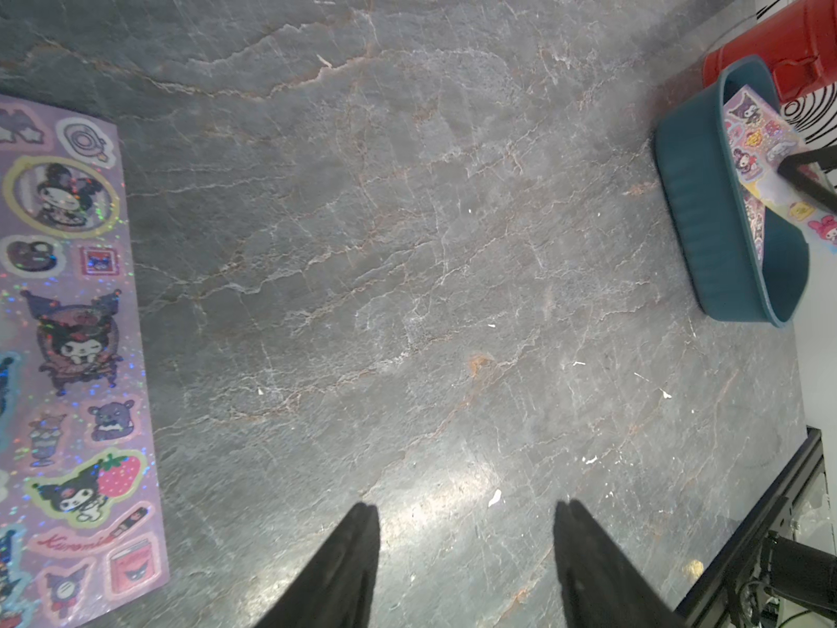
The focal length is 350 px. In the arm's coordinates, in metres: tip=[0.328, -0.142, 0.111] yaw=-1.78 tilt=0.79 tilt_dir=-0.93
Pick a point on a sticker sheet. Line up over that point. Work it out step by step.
Sticker sheet: at (66, 539)
Where the gripper would land: (352, 439)
Gap right in the image ~ -0.100 m
Gap up in the image ~ -0.020 m
Image right, in the arm's axes = (cos(yaw), sin(yaw)) = (cos(-1.78), sin(-1.78)) = (-0.208, -0.978)
Image up, in the arm's axes = (-sin(yaw), cos(yaw)) = (0.978, -0.208)
Move = gap right * image right + gap up * image up = -0.100 * (-0.208, -0.978) + (-0.020) * (0.978, -0.208) = (0.001, 0.102) m
New position = tip + move = (0.328, -0.142) + (0.001, 0.102) = (0.329, -0.040) m
Distance to move = sqrt(0.001**2 + 0.102**2) = 0.102 m
Lined up before moving (within 0.02 m)? 0.102 >= 0.02, so no
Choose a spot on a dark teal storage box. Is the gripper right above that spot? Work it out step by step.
Dark teal storage box: at (746, 293)
Where the gripper would land: (352, 439)
Gap right in the image ~ 0.361 m
Gap up in the image ~ 0.095 m
Image right, in the arm's axes = (cos(yaw), sin(yaw)) = (cos(-1.78), sin(-1.78)) = (-0.208, -0.978)
Image up, in the arm's axes = (-sin(yaw), cos(yaw)) = (0.978, -0.208)
Move = gap right * image right + gap up * image up = 0.361 * (-0.208, -0.978) + 0.095 * (0.978, -0.208) = (0.018, -0.373) m
New position = tip + move = (0.328, -0.142) + (0.018, -0.373) = (0.346, -0.515) m
Distance to move = sqrt(0.018**2 + (-0.373)**2) = 0.373 m
Lined up (within 0.02 m)? 0.373 >= 0.02, so no
